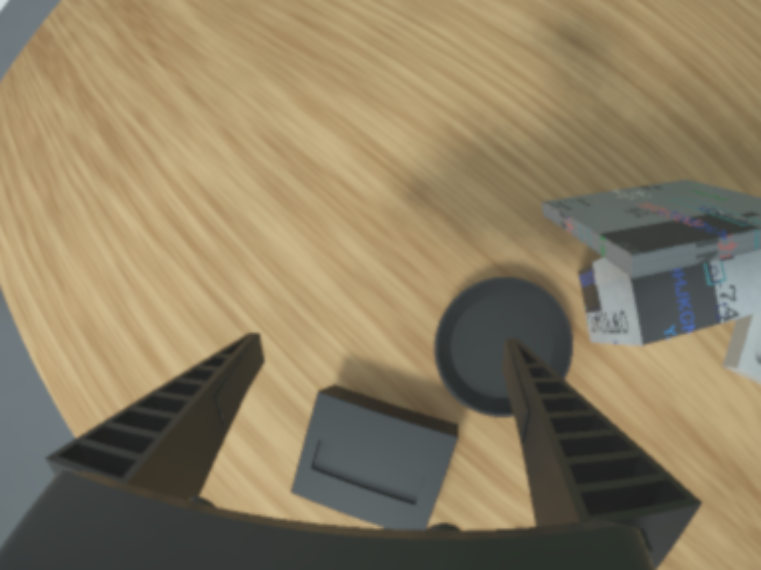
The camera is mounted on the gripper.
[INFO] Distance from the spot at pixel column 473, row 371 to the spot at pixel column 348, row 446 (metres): 0.079 meters
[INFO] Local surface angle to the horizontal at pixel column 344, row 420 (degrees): 0°
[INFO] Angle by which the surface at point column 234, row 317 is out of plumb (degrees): 90°
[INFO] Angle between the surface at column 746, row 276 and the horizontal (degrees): 0°
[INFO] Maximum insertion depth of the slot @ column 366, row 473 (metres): 0.004 meters
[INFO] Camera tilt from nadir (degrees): 12°
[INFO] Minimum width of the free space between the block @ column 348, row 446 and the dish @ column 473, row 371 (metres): 0.013 meters
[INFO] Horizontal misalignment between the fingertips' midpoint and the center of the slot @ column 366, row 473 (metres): 0.072 meters
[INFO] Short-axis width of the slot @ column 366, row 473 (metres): 0.018 meters
